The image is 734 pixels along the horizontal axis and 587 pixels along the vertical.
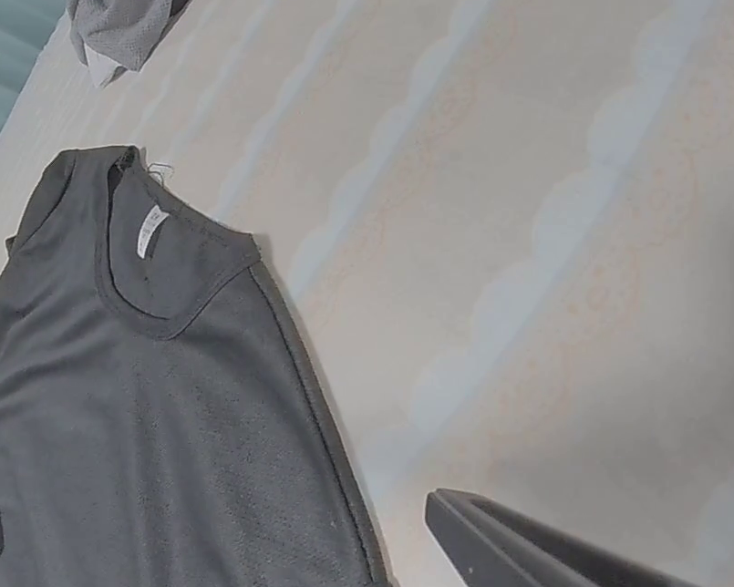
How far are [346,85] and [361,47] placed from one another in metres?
0.020

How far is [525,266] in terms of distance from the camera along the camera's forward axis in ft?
0.449

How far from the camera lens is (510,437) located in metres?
0.126

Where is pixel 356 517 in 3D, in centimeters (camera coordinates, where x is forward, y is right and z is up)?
(13.8, 0.0, -6.7)

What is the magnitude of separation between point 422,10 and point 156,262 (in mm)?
186

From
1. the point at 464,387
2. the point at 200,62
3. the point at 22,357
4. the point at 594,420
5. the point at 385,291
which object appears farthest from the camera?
the point at 22,357

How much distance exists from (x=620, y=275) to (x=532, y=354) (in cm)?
3.0

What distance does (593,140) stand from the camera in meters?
0.134

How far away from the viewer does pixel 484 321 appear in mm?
140

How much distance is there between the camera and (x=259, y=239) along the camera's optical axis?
20.8cm

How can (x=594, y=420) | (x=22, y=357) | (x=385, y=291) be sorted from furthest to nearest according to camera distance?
(x=22, y=357) → (x=385, y=291) → (x=594, y=420)

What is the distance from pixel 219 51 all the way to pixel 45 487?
0.317 meters

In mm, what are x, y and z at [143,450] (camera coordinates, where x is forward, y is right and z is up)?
(201, -101, -77)

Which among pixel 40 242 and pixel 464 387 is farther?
pixel 40 242

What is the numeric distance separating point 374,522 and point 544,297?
0.263 feet

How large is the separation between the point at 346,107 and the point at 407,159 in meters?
0.047

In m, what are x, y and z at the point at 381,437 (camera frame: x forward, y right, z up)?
(0.147, 0.006, -0.044)

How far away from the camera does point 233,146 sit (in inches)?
9.43

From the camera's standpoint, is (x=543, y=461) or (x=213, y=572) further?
(x=213, y=572)

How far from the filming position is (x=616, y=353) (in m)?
0.117

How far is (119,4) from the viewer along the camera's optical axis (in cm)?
31.6

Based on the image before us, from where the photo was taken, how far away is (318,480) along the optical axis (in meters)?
0.144

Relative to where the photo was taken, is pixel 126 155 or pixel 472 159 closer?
pixel 472 159
